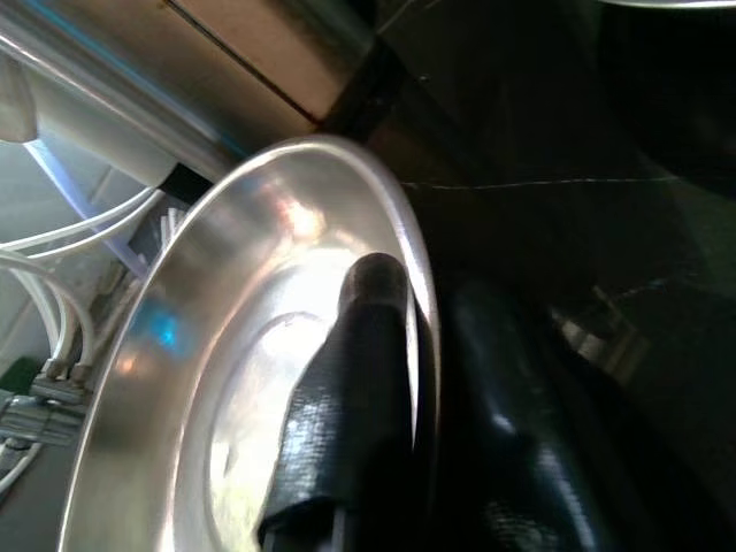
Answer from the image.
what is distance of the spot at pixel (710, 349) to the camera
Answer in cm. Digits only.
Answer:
8.1
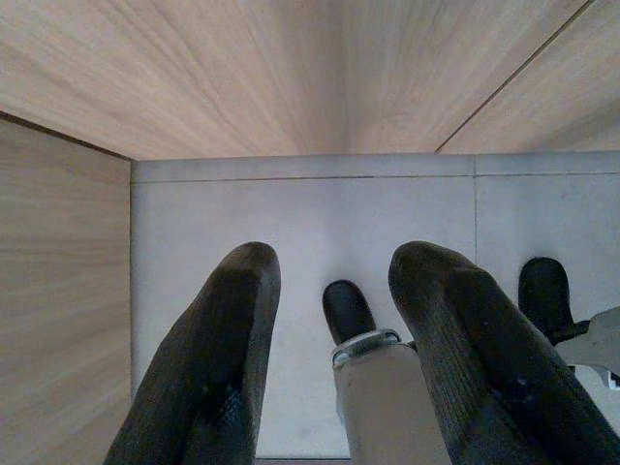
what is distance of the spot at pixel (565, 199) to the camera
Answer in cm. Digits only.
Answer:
62.5
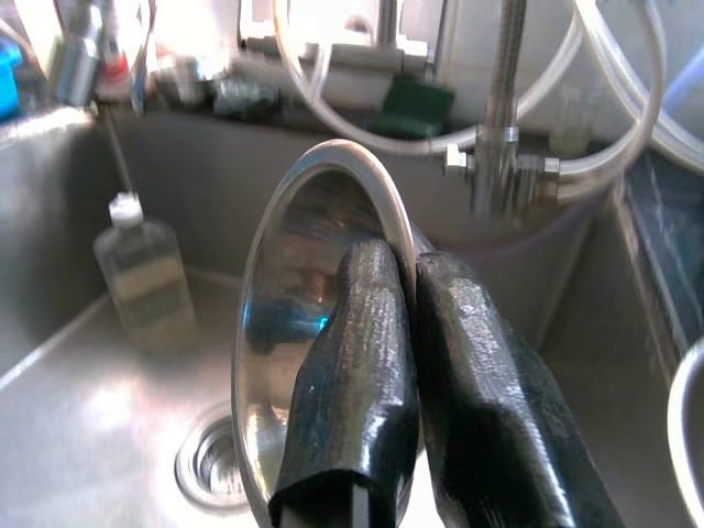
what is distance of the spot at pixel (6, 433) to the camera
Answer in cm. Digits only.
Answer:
42.2
